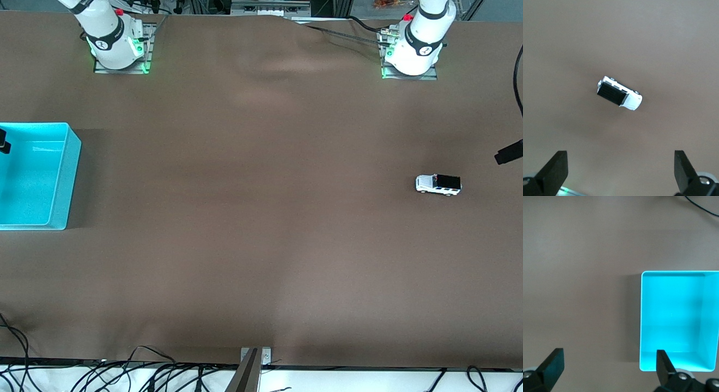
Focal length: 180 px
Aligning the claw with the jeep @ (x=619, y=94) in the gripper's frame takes 2.5 cm to the left and 1.1 cm up.
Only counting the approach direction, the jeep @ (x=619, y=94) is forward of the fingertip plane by 32.7 cm.
